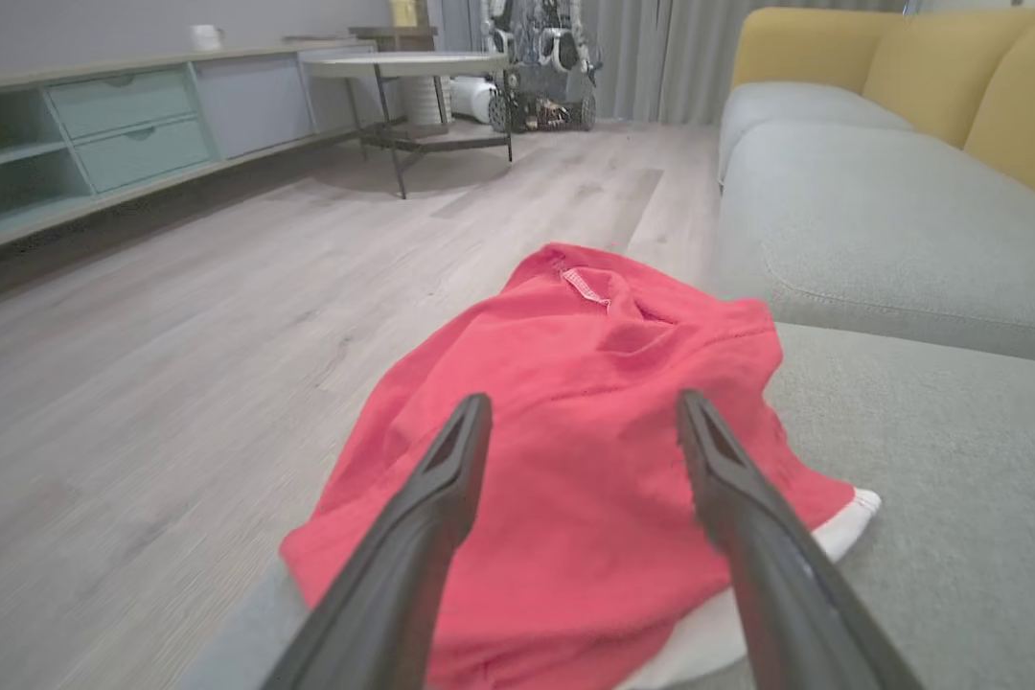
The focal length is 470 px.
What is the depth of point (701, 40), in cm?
302.8
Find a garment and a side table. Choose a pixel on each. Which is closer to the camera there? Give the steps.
Garment: at (581, 450), depth ≈ 16.9 cm
Side table: at (408, 67), depth ≈ 162.3 cm
Comparison: 16.9 < 162.3
Answer: garment
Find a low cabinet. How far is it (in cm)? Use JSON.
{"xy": [92, 125], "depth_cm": 126.5}
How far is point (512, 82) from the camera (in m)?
2.864
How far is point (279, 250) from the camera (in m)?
1.418
